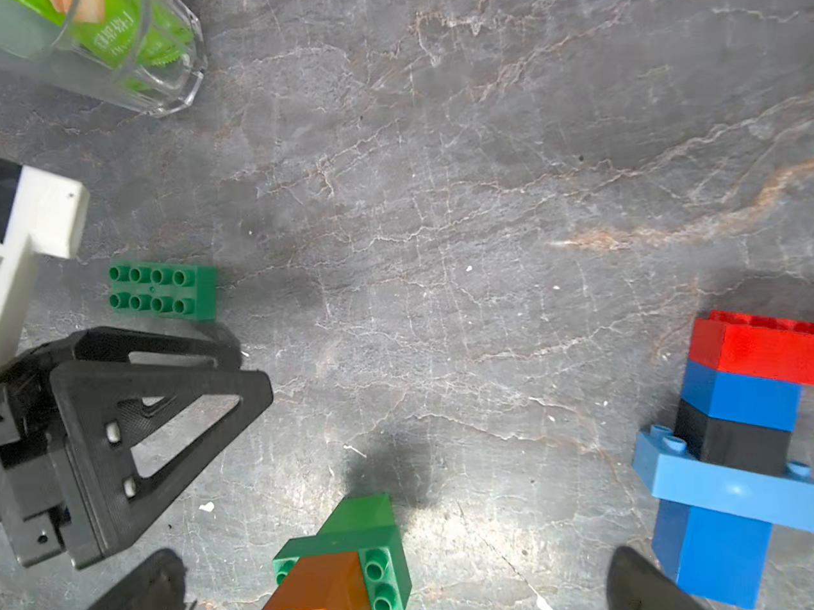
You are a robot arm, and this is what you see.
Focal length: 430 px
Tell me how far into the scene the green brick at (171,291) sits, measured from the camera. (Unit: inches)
I'd say 10.5 in.
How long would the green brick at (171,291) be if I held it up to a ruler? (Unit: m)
I'd put the green brick at (171,291) at 0.067 m.
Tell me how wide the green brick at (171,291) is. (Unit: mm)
Roughly 30 mm.
